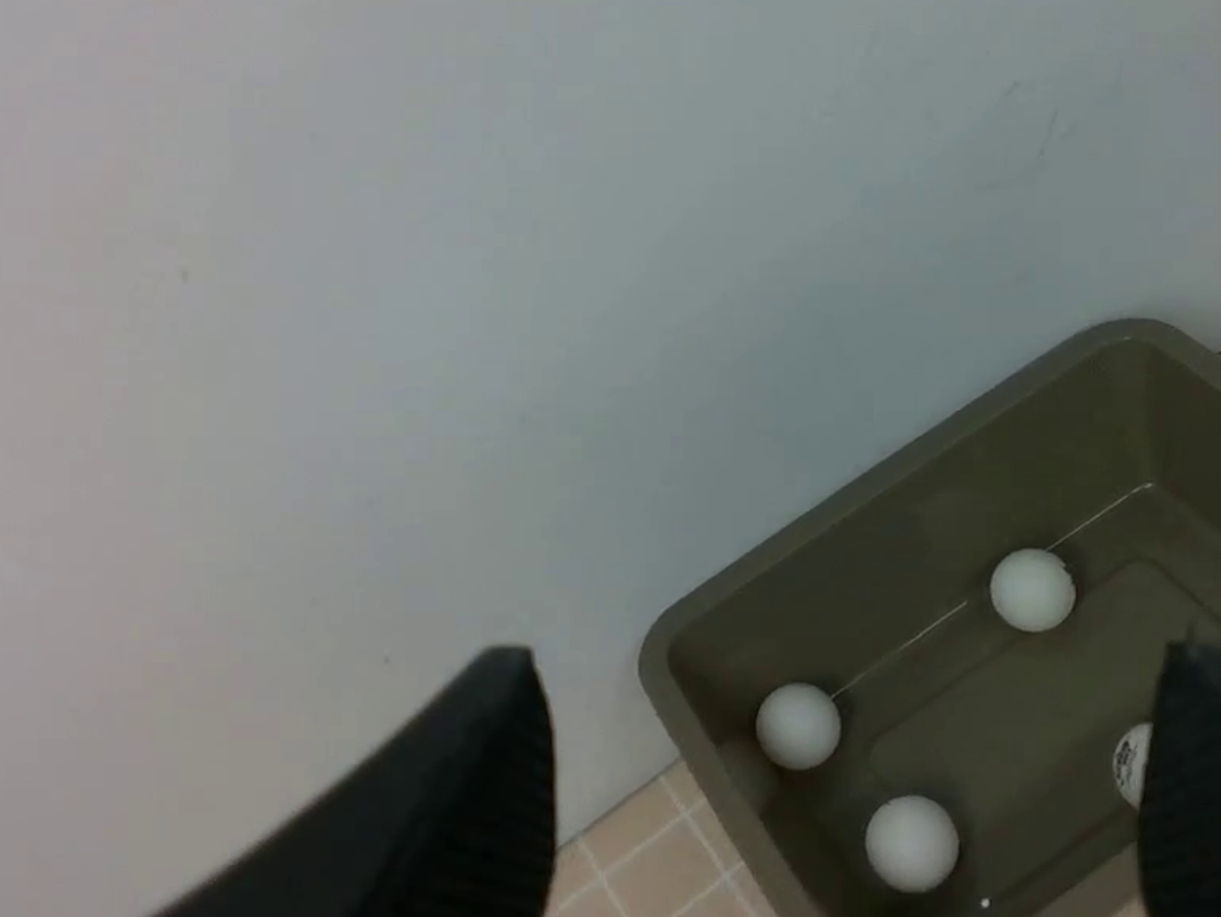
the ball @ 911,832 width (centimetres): 3.8
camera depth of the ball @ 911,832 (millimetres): 599
